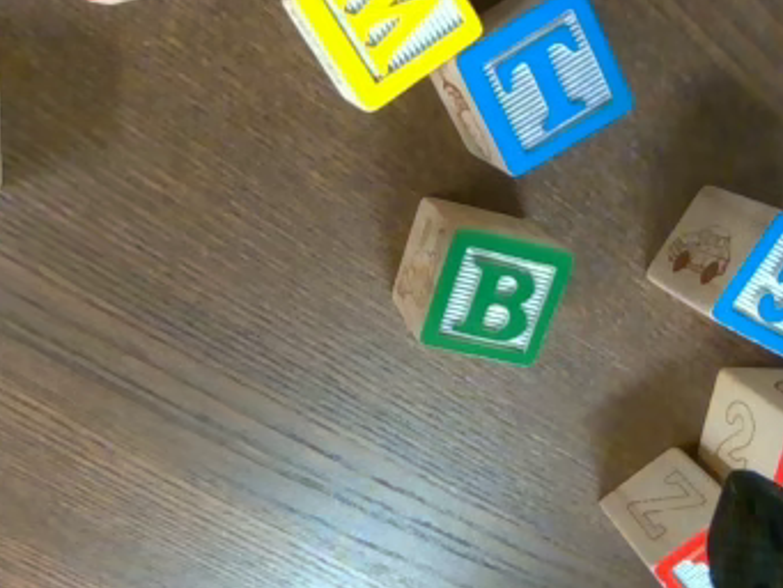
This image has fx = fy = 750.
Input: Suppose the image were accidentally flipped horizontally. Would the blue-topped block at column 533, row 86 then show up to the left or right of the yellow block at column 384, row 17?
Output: Left
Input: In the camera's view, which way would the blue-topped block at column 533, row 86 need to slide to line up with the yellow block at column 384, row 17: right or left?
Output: Left
